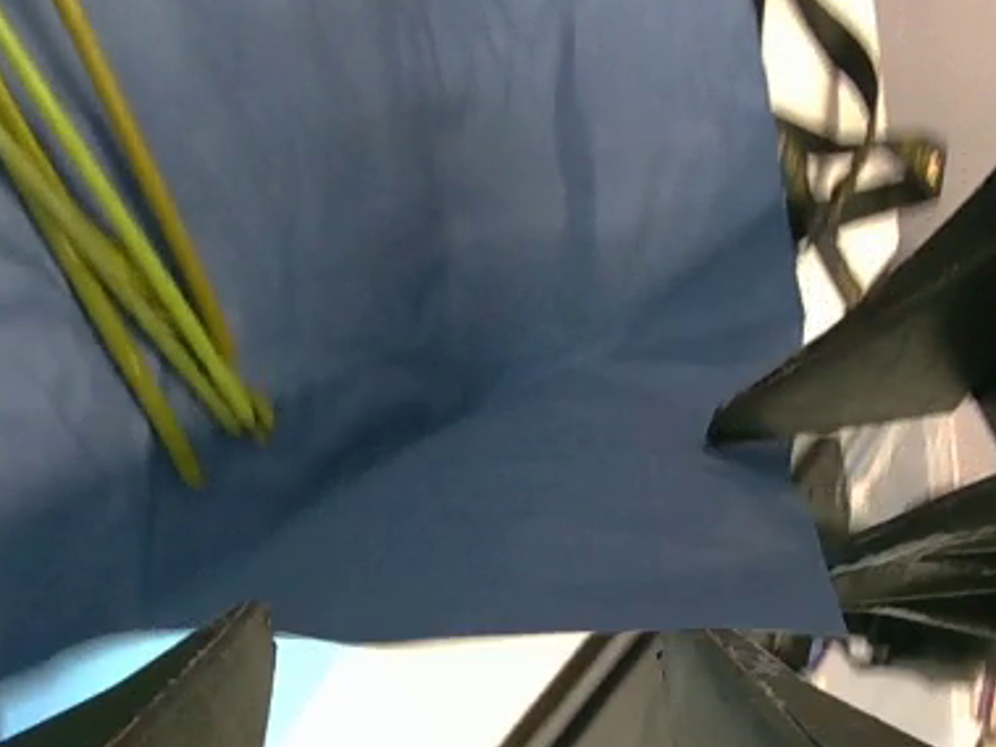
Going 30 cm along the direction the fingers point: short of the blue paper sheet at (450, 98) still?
no

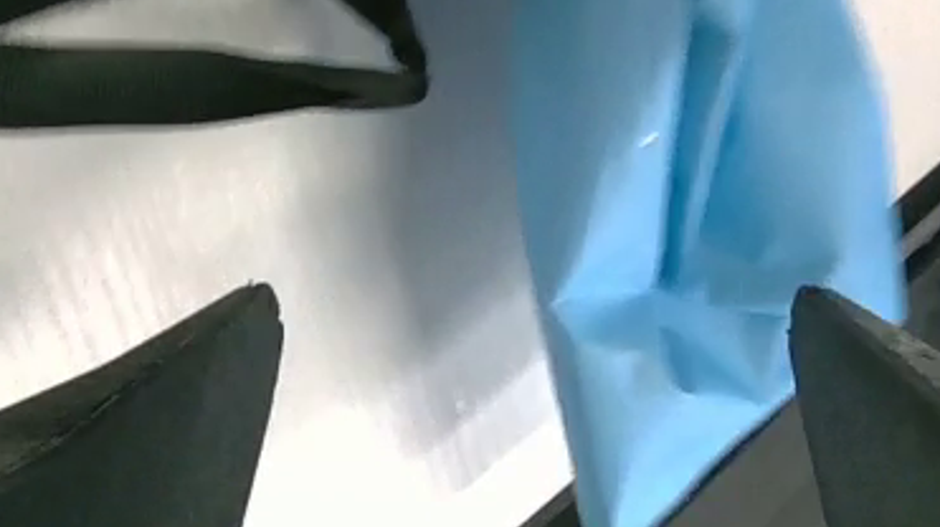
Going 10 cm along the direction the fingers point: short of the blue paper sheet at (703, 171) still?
no

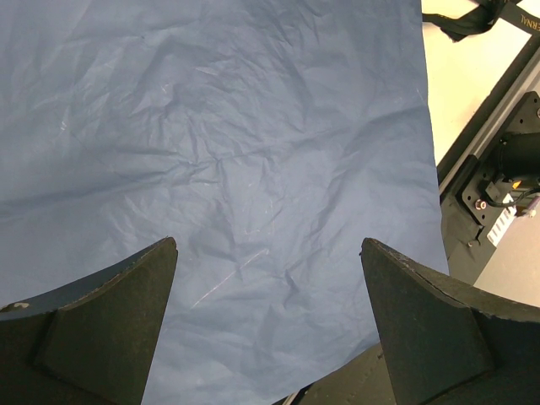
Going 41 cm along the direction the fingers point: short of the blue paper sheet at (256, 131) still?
no

